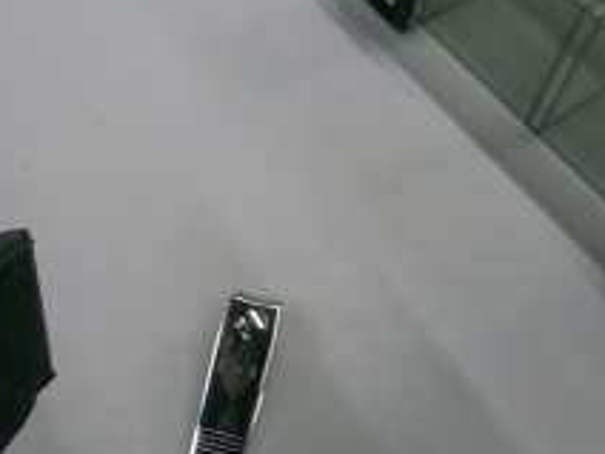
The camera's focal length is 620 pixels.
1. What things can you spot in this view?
I can see a nail clipper, a pale grey surface, a dark object at the left edge, a small black item at the top, and a metallic edge beside a glassy area.
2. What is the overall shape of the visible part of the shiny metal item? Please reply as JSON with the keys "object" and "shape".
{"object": "nail clipper", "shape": "long and narrow"}
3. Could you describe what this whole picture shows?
A shiny metal nail clipper lies on a plain pale grey surface, partly cut off by the bottom of the photo. A dark object pokes in from the left, and a strip of metallic edging with a glassy, greenish area beyond it crosses the upper right corner.
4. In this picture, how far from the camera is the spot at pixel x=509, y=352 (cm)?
14.0
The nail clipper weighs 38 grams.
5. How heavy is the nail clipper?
The nail clipper weighs 38 grams.
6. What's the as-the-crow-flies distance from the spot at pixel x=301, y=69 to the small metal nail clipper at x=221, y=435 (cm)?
10.3
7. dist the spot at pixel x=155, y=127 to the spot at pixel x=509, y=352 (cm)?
10.7
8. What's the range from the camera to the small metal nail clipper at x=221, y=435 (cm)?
12.5
